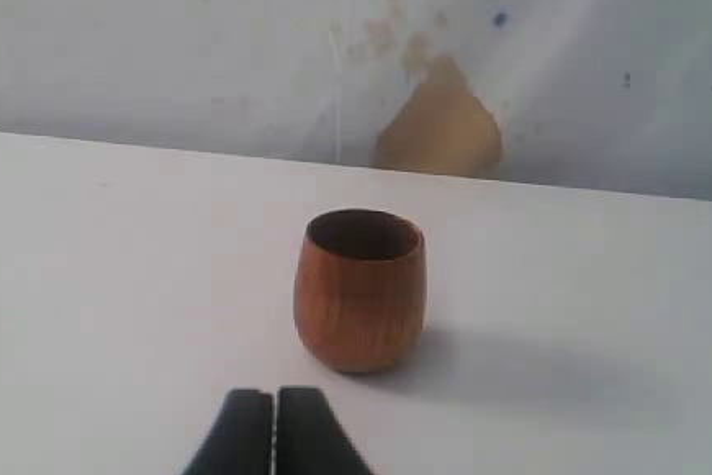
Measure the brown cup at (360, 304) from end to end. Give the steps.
Actual size ≈ 9.7 cm
Endpoints: (360, 210), (360, 372)
Size in pixels = 372 - 210 = 162 px
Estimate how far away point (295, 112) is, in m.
0.76
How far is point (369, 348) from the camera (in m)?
0.44
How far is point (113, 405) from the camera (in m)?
0.43
